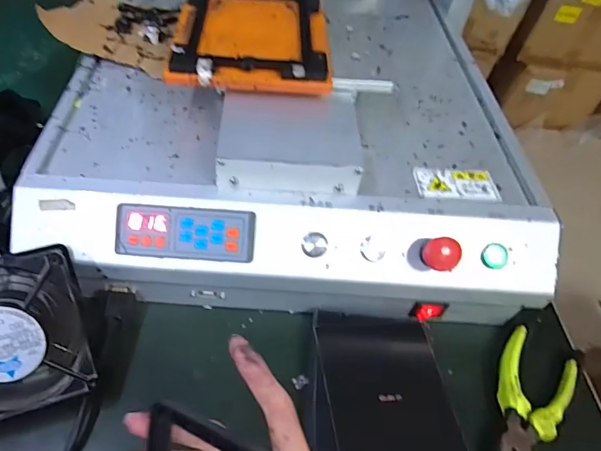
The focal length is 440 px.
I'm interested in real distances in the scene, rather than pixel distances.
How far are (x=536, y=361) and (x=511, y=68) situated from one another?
172.9 centimetres

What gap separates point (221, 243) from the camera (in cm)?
36.3

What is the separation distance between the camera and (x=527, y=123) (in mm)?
2049

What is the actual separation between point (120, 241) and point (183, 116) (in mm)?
152

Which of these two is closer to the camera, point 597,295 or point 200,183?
point 200,183

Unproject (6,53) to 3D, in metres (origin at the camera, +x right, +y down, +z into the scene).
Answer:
(-0.485, -0.284, 0.689)

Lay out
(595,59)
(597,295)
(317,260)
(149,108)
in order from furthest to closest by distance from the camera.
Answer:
(595,59), (597,295), (149,108), (317,260)

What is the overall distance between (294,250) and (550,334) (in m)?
0.28

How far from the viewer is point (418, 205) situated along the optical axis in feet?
1.29

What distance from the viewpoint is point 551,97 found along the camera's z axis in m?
2.02

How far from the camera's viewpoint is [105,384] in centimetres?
35.3

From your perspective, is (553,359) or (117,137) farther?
(553,359)

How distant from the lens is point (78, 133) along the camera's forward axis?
40.1cm

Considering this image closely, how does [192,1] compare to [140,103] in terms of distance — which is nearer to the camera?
[140,103]

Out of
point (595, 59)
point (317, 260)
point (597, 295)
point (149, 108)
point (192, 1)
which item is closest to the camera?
point (317, 260)

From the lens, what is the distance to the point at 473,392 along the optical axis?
40.5 cm

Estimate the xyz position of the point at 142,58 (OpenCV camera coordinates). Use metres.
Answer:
(-0.176, -0.184, 0.482)

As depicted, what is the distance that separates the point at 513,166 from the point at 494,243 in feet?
0.31

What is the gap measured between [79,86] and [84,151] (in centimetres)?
10.6

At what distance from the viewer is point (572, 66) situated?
1.92 m

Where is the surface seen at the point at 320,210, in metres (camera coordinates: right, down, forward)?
(0.014, -0.011, 0.375)

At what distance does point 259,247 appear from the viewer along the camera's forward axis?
0.37m

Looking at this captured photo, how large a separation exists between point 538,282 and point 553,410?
10.7cm
